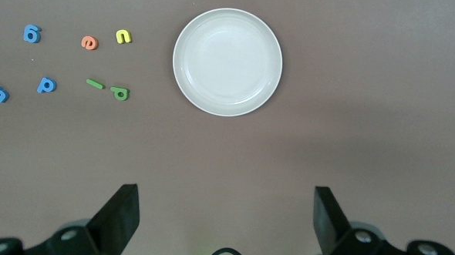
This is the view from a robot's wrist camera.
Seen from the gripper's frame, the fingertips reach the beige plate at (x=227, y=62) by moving 2.6 cm left, 5.5 cm up and 40.8 cm forward.
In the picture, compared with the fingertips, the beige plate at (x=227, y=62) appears higher.
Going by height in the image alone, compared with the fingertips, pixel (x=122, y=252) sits lower.
